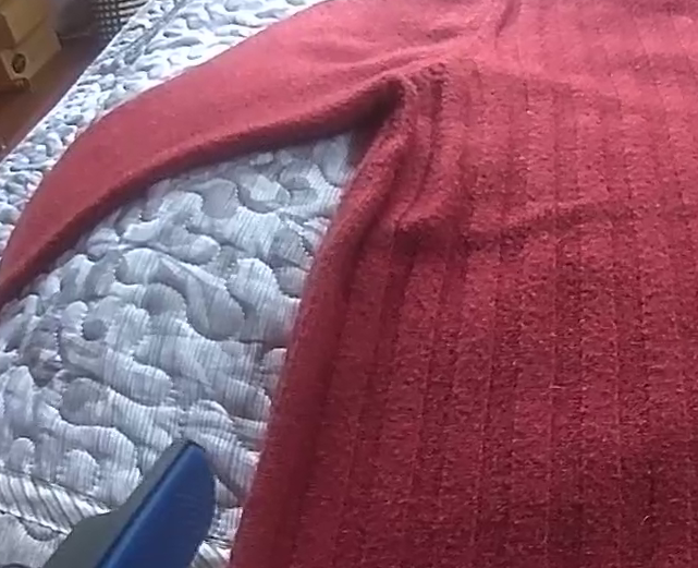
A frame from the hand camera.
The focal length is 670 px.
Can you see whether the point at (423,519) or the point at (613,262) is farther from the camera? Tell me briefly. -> Looks like the point at (613,262).
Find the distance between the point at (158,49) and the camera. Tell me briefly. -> Looks like 491 millimeters.
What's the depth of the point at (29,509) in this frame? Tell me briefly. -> The point at (29,509) sits about 229 millimeters away.
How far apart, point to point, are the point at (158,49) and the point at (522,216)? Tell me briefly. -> About 348 millimeters.
